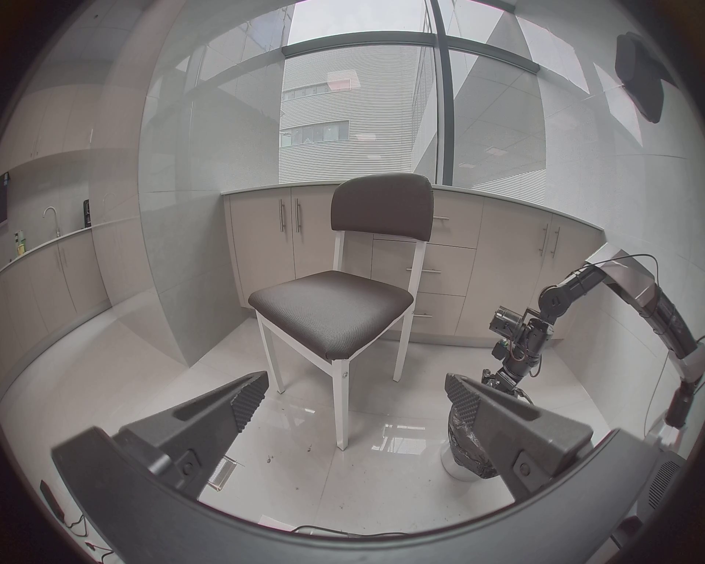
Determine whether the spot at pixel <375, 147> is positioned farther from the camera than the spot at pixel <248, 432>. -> yes
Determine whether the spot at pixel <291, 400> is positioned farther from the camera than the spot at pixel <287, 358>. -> no
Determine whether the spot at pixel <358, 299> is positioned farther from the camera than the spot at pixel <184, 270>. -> no
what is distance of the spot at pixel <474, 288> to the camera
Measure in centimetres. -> Close to 77.6 centimetres.
